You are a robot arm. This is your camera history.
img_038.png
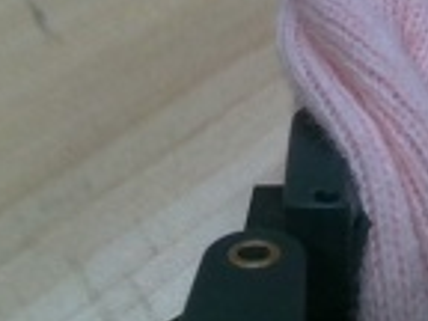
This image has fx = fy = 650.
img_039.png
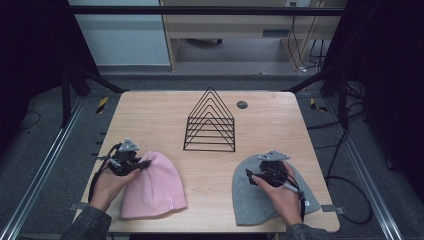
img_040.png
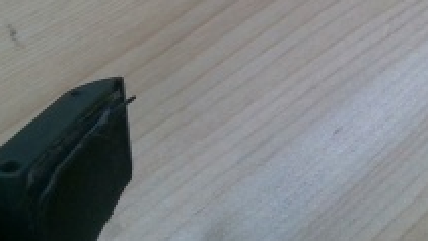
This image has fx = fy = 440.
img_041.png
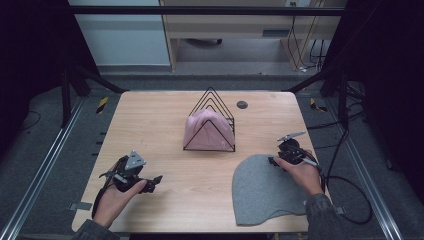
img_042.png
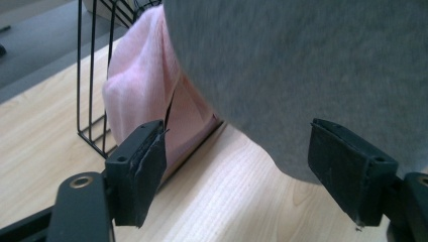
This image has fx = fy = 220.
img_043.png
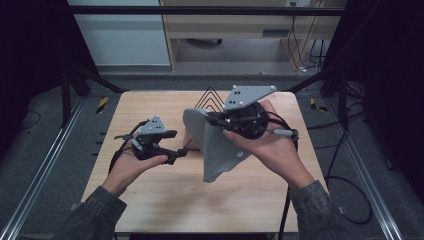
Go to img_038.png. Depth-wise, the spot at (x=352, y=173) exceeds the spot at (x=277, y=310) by 1.0 in.
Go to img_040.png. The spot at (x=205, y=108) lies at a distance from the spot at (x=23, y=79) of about 3.1 in.
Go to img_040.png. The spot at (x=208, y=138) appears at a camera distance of 6.6 in.
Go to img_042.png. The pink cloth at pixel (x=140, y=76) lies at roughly 6.6 in from the camera.
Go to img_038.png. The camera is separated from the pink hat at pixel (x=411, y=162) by 3.5 in.
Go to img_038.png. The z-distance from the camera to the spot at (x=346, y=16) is 4.0 in.
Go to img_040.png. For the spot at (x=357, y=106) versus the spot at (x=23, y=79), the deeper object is the spot at (x=23, y=79).
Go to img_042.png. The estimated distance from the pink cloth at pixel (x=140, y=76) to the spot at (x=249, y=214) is 7.8 in.
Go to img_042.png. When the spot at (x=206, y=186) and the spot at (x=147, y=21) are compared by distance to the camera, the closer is the spot at (x=147, y=21).
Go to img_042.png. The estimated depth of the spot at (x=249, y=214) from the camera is 10.2 in.
